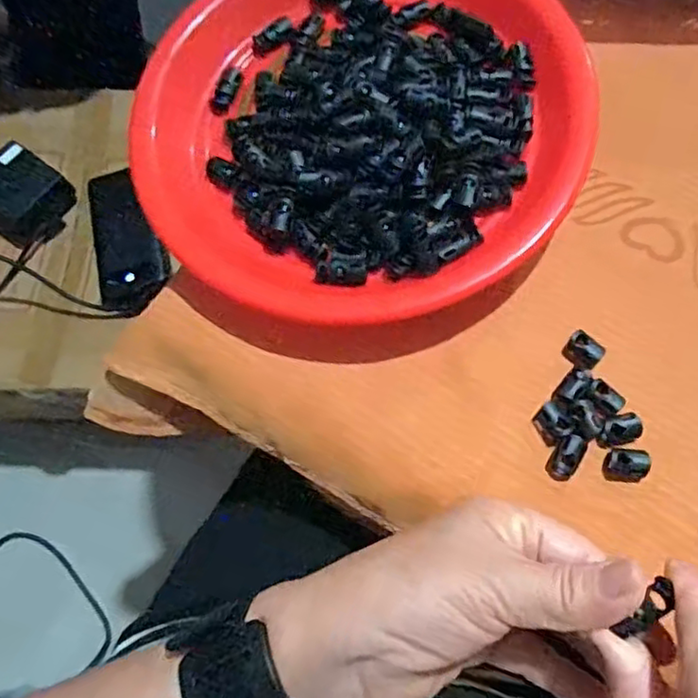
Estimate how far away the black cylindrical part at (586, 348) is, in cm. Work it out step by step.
Endpoints: (567, 340), (597, 364)
Actual size ≈ 2.1 cm
Size in the image = sqrt((597 - 567)^2 + (364 - 340)^2) = 38 px
Focal length ≈ 660 px
Distance = focal length * actual size / size in the image = 660 * 2.1 / 38 = 36.5 cm
